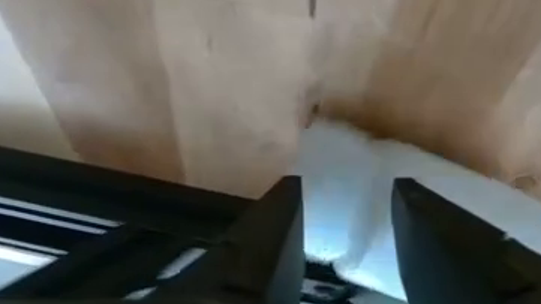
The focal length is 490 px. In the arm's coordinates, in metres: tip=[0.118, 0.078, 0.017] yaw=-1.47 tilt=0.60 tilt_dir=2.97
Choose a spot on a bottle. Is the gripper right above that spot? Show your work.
Bottle: at (337, 193)
Going straight down, the gripper lands at: (373, 77)
Gap right in the image ≈ -0.005 m
Gap up in the image ≈ -0.021 m
Image right, in the arm's axes = (cos(yaw), sin(yaw)) = (cos(-1.47), sin(-1.47)) = (0.101, -0.995)
Image up, in the arm's axes = (-sin(yaw), cos(yaw)) = (0.995, 0.101)
Move = gap right × image right + gap up × image up = -0.005 × (0.101, -0.995) + (-0.021) × (0.995, 0.101) = (-0.021, 0.003) m
Goal = tip + move = (0.118, 0.078) + (-0.021, 0.003) = (0.097, 0.081) m
Length of the move = √((-0.021)² + 0.003²) = 0.021 m
Lined up (within 0.02 m)? 0.021 ≥ 0.02, so no
